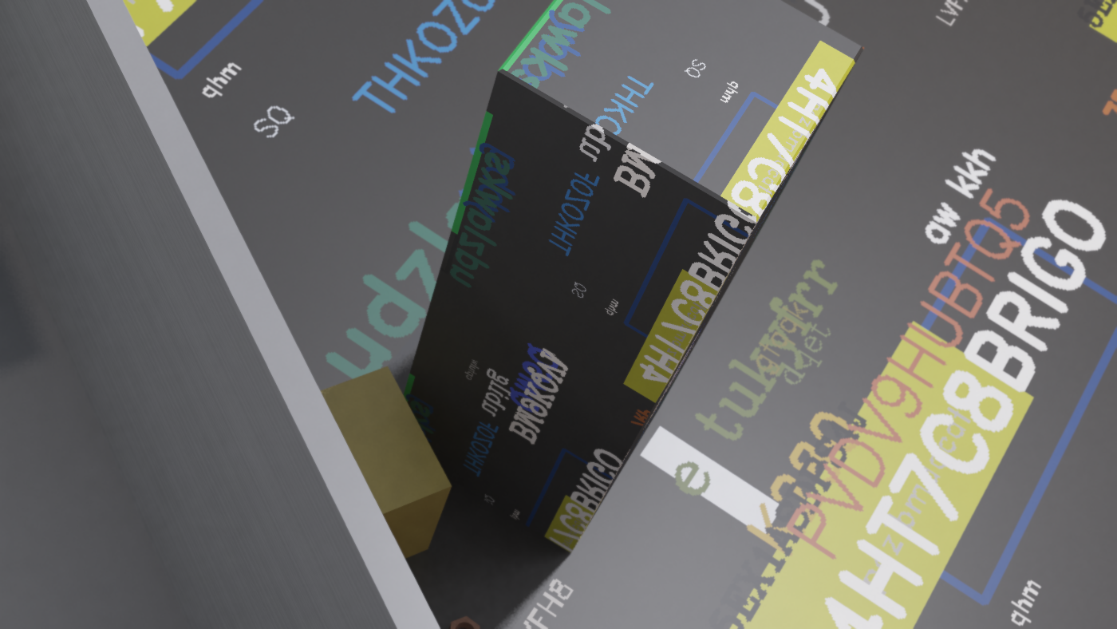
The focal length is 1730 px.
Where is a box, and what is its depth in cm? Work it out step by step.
Location: (606, 235)
Edge pixels: (471, 160), (720, 301)
Span in pixels = √((720 − 471)² + (301 − 160)²) = 286 px
Physical span ≈ 7.6 cm
Distance from the camera = focal length × physical span / span in pixels = 1730 × 7.6 / 286 = 46.0 cm
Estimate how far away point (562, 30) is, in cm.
43.9
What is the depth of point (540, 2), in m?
0.721
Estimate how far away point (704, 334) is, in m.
0.655
